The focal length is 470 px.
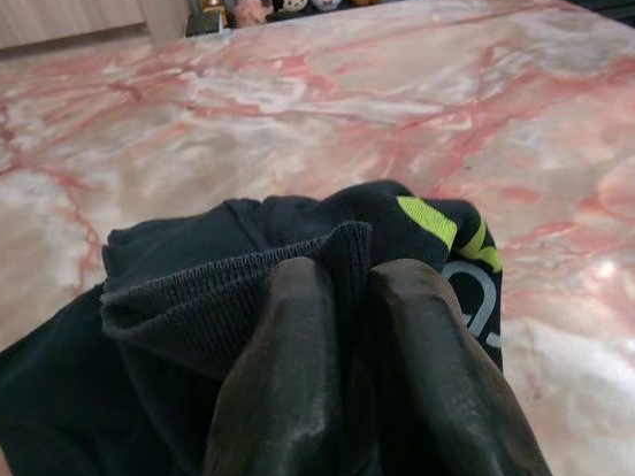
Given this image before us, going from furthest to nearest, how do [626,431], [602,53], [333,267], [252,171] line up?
[602,53] > [252,171] > [626,431] > [333,267]

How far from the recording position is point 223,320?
0.349 ft

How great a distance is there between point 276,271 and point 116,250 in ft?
0.51

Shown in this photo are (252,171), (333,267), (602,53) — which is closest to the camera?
(333,267)

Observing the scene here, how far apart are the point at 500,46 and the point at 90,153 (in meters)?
0.45

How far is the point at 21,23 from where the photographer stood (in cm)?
79.8

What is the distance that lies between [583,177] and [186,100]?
0.40 m

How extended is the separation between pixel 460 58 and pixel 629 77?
0.534ft

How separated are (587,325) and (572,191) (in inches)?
4.64

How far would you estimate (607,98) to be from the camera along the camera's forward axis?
40.4 centimetres

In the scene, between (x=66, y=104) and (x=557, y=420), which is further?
(x=66, y=104)

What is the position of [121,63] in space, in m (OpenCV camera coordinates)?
(-0.271, -0.241, 0.646)

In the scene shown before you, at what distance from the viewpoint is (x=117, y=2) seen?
31.51 inches

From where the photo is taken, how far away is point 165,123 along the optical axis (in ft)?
1.56

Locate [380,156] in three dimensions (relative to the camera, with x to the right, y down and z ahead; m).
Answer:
(0.050, -0.064, 0.373)

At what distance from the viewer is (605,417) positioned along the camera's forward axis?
0.19 m

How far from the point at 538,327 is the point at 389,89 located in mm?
313

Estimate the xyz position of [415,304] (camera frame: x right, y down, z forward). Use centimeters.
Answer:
(1.5, 1.0, 7.2)

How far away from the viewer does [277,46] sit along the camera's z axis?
619 mm

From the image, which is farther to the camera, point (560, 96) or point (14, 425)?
point (560, 96)

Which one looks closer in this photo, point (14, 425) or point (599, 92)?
point (14, 425)

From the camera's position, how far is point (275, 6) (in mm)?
1251

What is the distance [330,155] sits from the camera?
384 mm
